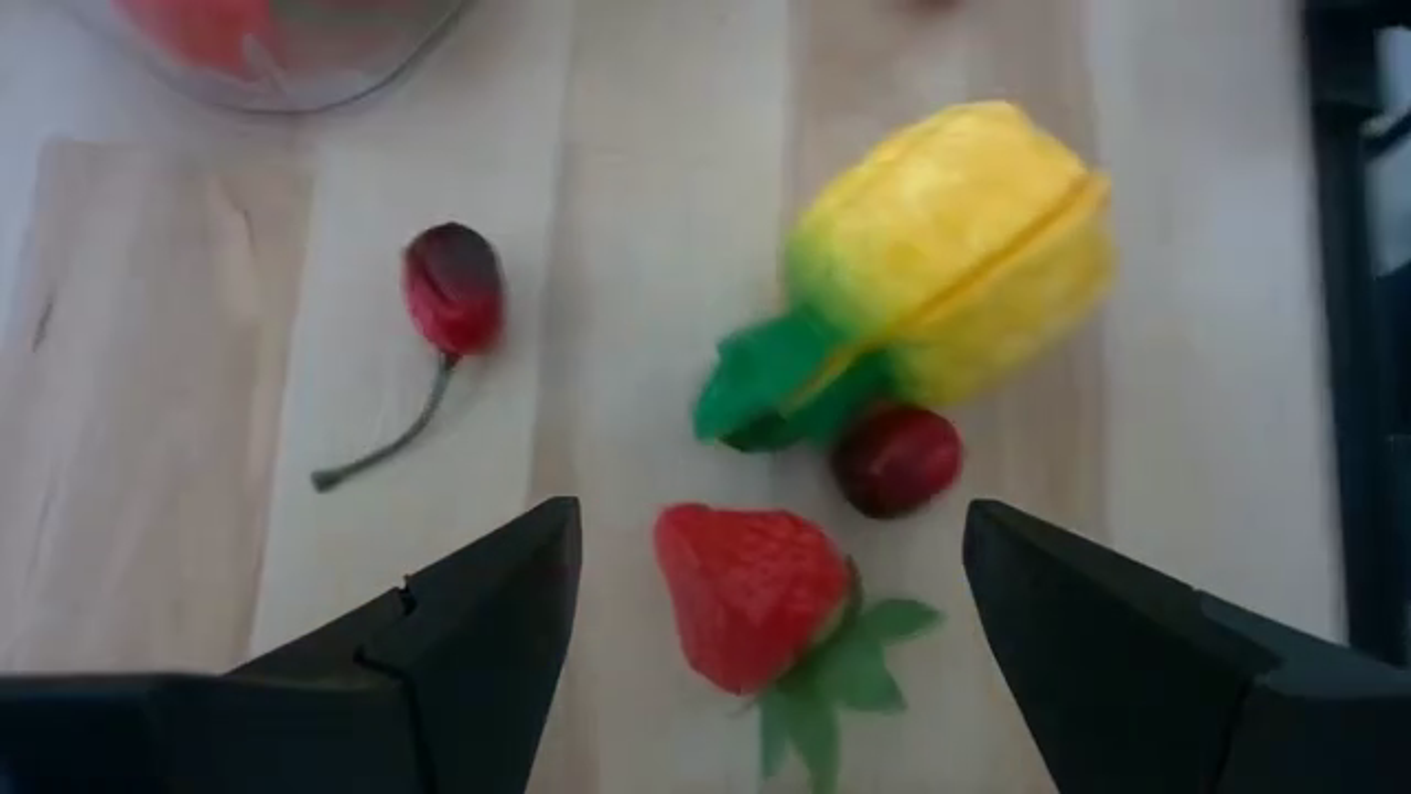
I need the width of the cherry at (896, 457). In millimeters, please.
Approximately 24 mm.
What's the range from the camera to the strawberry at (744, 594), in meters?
Approximately 0.113 m.
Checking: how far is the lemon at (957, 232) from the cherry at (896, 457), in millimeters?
Approximately 42 mm.
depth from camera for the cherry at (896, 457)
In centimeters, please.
Approximately 13.0 cm.
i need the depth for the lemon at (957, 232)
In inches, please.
Approximately 4.3 in.
